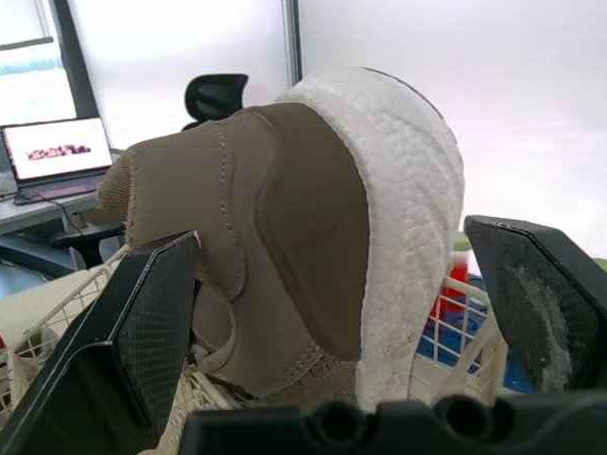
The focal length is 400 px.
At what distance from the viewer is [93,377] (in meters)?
0.061

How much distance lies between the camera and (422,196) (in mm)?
106

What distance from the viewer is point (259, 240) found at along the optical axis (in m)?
0.104

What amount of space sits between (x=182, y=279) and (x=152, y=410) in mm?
29

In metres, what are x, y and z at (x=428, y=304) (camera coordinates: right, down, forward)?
(0.033, 0.020, 0.106)

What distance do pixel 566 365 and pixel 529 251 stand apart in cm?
2.1

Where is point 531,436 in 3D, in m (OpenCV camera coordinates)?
(0.027, 0.025, 0.046)

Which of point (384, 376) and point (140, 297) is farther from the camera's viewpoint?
point (384, 376)

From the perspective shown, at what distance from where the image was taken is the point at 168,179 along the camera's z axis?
4.38 inches

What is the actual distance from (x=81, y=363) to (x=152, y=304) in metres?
0.017

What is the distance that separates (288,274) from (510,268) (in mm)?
52

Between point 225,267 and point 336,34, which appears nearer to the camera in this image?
point 225,267

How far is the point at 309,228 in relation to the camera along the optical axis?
0.345 feet

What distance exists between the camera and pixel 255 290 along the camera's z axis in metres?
0.107

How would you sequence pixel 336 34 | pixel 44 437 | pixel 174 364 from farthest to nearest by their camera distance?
1. pixel 336 34
2. pixel 174 364
3. pixel 44 437

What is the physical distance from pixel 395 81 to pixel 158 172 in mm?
77

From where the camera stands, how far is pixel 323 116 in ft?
0.367

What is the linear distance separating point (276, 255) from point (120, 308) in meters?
0.046

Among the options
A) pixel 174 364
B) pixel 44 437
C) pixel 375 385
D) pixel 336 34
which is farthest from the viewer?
pixel 336 34

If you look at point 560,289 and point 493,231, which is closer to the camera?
point 560,289

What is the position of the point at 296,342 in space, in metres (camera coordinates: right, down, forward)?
(-0.002, 0.030, 0.107)

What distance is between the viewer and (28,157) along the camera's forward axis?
137.0cm

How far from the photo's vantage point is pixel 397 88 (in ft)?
0.400
